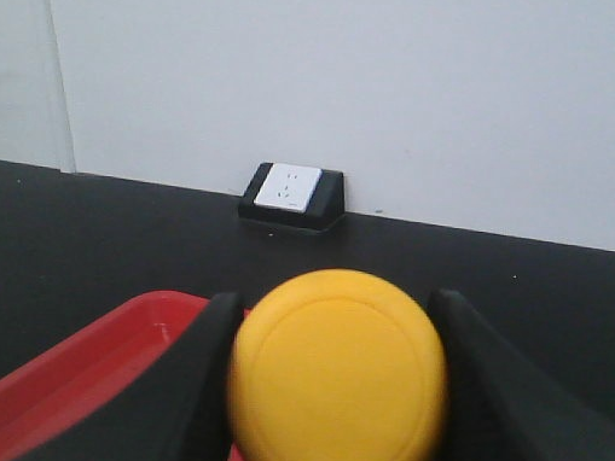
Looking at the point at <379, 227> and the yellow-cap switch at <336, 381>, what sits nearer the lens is the yellow-cap switch at <336, 381>.
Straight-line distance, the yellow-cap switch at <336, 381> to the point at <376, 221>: 843 millimetres.
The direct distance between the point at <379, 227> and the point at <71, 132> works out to 660 millimetres.
